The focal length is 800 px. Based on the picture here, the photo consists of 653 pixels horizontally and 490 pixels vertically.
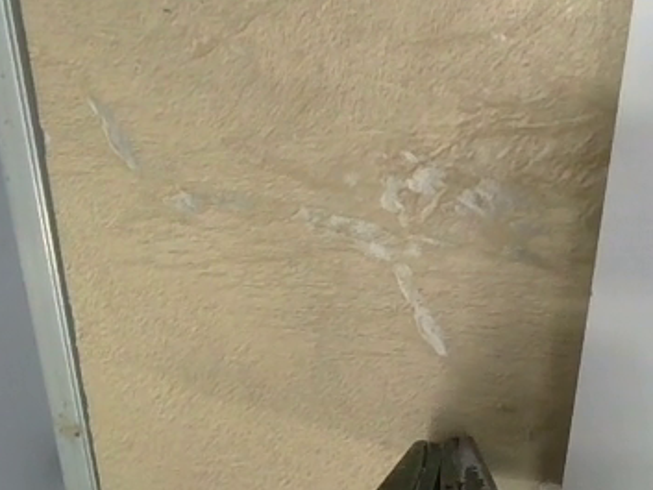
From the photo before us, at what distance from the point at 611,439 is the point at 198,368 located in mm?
84

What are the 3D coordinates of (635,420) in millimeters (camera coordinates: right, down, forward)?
(51, 29, 124)

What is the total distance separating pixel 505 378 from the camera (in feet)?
0.447

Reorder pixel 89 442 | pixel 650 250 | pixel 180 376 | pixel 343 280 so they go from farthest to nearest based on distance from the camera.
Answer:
pixel 89 442 > pixel 180 376 > pixel 343 280 > pixel 650 250

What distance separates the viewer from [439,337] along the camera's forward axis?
139mm

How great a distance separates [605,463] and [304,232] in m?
0.066

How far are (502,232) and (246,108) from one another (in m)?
0.047

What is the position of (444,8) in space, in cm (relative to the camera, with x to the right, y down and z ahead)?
(1.8, -3.5, 11.8)

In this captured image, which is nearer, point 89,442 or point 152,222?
point 152,222

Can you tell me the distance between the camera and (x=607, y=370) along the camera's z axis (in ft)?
0.406

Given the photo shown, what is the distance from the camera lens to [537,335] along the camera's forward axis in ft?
0.428

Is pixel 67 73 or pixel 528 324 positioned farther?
pixel 67 73

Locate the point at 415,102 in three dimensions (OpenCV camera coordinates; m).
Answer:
(0.014, -0.022, 0.126)

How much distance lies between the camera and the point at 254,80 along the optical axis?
0.137 metres

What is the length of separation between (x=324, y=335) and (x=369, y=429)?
0.069 feet

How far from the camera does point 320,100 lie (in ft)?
0.437

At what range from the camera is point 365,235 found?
139mm

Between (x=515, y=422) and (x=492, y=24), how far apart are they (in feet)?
0.224

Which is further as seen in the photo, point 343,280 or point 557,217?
point 343,280

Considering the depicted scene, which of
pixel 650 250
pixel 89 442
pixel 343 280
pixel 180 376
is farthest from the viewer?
pixel 89 442

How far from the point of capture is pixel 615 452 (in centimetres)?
12.7

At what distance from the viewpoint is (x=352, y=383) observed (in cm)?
15.2

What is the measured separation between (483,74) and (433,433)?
6.7cm
